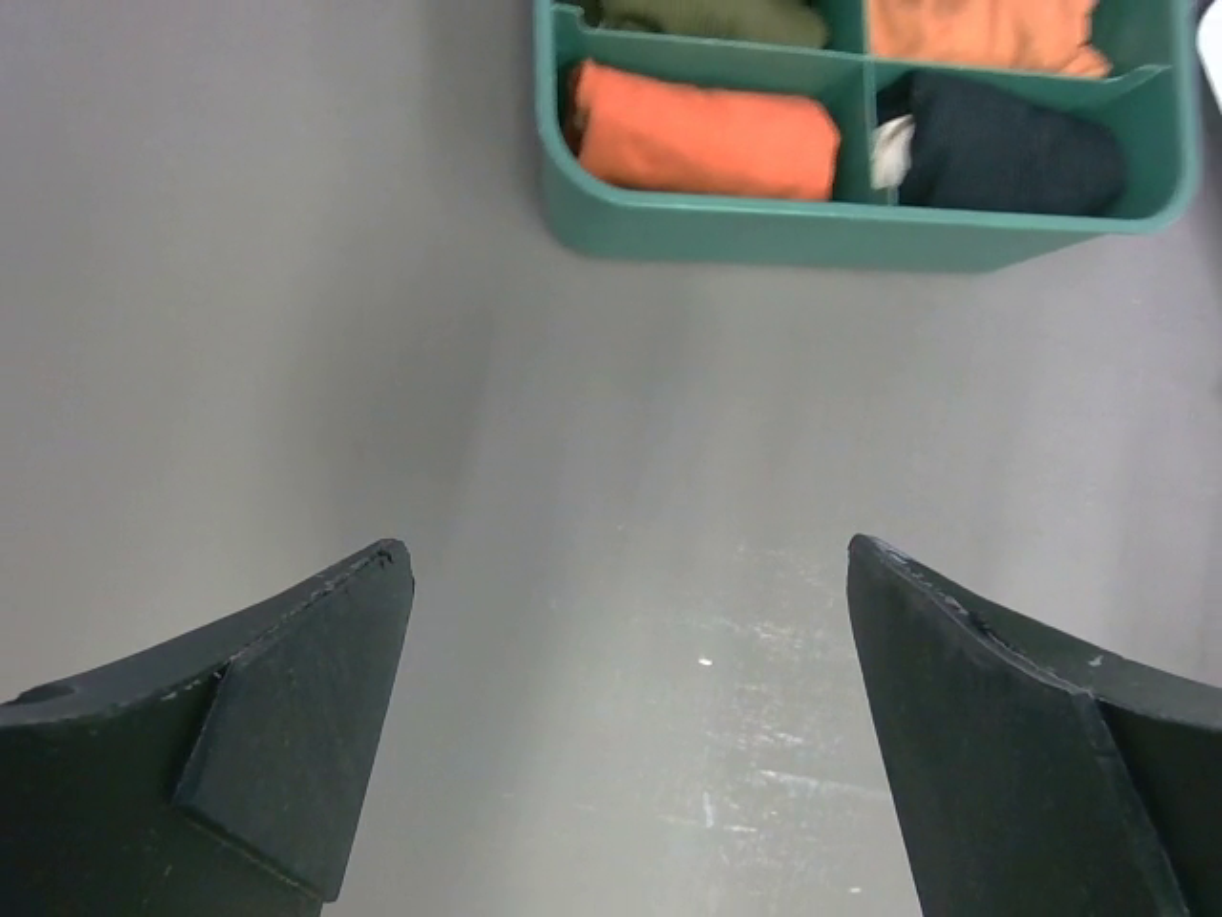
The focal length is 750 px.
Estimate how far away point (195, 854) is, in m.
0.077
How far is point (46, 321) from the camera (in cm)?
27.1
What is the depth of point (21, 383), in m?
0.268
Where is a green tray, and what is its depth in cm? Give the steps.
Position in the image: (1148, 104)
Endpoints: (867, 54), (867, 268)
Size in the image = 268 - 54 = 214 px
Physical size ≈ 8.1 cm
Depth = focal length · physical size / size in the image = 750 · 8.1 / 214 = 28.4 cm
